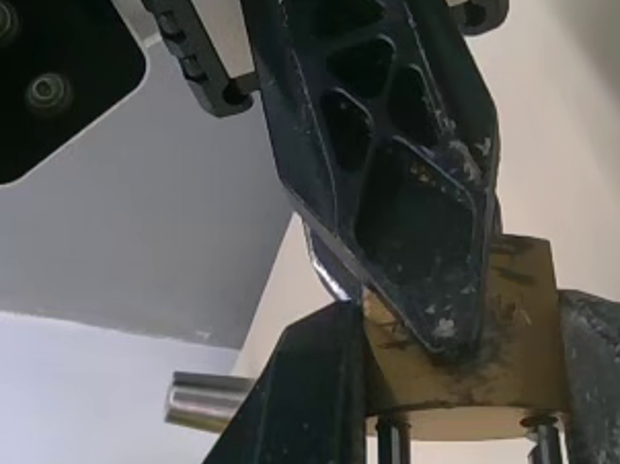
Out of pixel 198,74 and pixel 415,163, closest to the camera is pixel 415,163.
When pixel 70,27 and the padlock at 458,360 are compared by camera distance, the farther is pixel 70,27.
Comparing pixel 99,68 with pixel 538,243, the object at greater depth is pixel 99,68.
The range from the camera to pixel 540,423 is 9.1 centimeters.
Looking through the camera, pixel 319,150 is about 9.8 centimeters away.
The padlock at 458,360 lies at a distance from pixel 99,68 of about 10.7 centimeters.
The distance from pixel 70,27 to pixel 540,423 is 11.7 centimeters.
